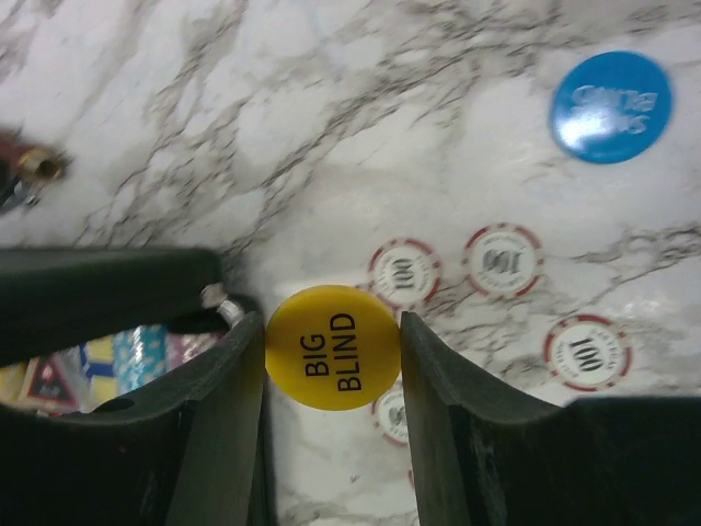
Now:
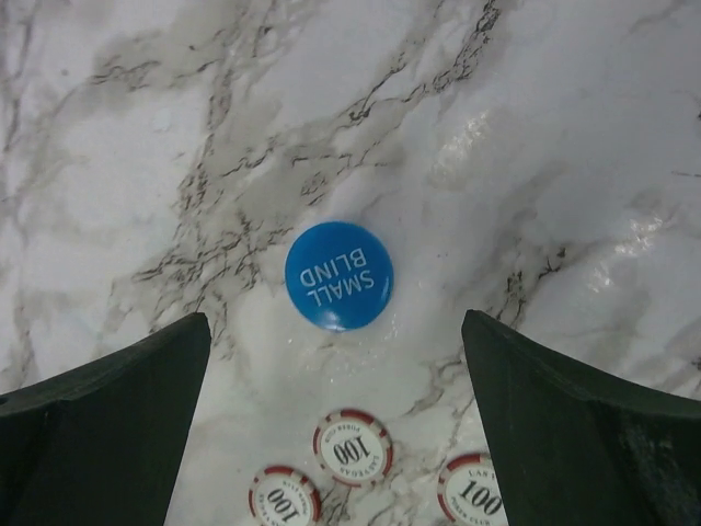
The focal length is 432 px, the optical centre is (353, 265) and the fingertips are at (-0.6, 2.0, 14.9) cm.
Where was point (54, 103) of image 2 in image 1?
out of view
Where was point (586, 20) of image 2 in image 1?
out of view
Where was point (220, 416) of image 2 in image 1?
[394, 173]
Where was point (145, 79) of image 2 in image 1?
out of view
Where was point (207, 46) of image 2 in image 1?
out of view
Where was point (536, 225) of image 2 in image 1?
out of view
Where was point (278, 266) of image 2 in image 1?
[555, 72]
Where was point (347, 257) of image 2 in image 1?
[636, 95]
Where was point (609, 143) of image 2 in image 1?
out of view
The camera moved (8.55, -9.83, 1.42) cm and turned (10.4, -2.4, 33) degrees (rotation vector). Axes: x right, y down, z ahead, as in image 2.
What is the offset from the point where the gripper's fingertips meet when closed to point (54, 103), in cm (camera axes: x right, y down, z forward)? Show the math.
Match in image 1: out of view, so can't triangulate
Estimated depth ≈ 22.7 cm
Right of the camera ≈ -16.0 cm
Down from the camera ≈ -8.6 cm
From the fingertips = (right, down, depth) - fingertips = (-16.0, -8.6, 22.7) - (-0.6, 2.0, 14.9) = (-15.4, -10.6, 7.8) cm
Between the fingers? no
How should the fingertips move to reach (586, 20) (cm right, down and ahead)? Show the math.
Match in image 1: out of view, so can't triangulate
Estimated depth ≈ 15.4 cm
Right of the camera ≈ 8.5 cm
Down from the camera ≈ -8.9 cm
From the fingertips = (right, down, depth) - fingertips = (8.5, -8.9, 15.4) - (-0.6, 2.0, 14.9) = (9.1, -10.9, 0.5) cm
Between the fingers? no
